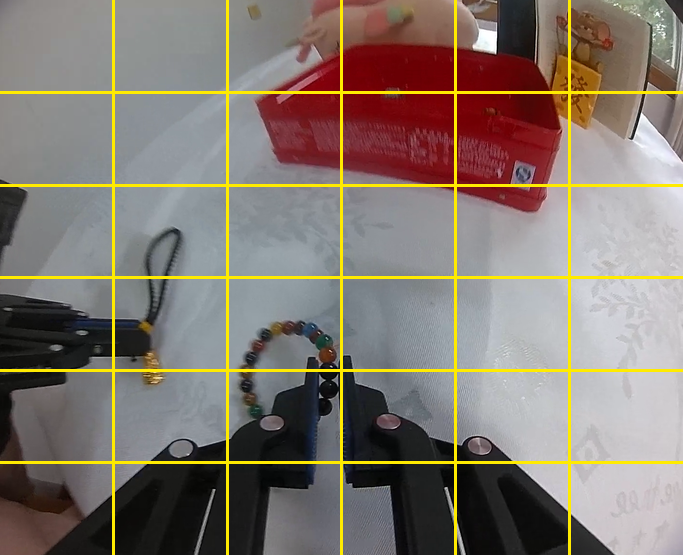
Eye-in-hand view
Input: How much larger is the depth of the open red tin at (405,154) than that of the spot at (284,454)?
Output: approximately 137 mm
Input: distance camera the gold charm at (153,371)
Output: approximately 159 mm
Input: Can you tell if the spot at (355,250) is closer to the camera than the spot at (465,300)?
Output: no
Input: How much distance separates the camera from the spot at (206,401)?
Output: approximately 147 mm
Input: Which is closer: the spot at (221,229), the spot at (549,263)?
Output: the spot at (549,263)
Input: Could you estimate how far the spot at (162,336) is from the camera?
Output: approximately 180 mm
